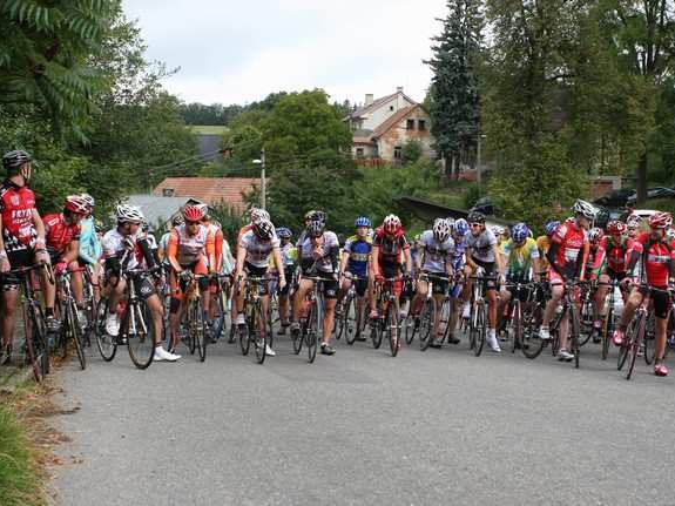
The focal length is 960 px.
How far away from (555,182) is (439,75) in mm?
27117

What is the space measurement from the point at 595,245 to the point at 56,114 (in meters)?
10.6

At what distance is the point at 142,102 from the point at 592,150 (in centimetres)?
2721

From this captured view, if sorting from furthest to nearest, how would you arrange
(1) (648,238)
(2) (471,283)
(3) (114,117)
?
1. (3) (114,117)
2. (2) (471,283)
3. (1) (648,238)

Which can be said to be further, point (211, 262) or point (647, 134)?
point (647, 134)

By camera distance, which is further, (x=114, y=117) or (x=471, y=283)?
(x=114, y=117)

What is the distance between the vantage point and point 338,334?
15.7m

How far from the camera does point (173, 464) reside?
623cm

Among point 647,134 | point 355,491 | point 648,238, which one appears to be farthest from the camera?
point 647,134

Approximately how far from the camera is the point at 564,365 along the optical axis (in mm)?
12315

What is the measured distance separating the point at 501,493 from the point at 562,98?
46.4m

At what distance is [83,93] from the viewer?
580 cm

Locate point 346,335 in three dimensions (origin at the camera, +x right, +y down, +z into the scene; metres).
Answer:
(0.15, 1.29, 15.01)

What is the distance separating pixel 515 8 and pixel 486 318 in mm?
36206

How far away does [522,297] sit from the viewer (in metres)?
13.8

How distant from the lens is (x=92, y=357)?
37.8 ft

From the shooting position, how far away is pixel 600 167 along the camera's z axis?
53348 mm

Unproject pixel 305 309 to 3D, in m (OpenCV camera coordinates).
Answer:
(-0.40, 0.72, 12.23)

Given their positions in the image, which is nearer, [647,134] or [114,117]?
[114,117]

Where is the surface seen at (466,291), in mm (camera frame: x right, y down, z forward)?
(1923, 577, 14286)

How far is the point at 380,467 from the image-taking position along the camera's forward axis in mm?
6226

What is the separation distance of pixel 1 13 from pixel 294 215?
61.9 meters

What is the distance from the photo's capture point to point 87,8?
5366 millimetres
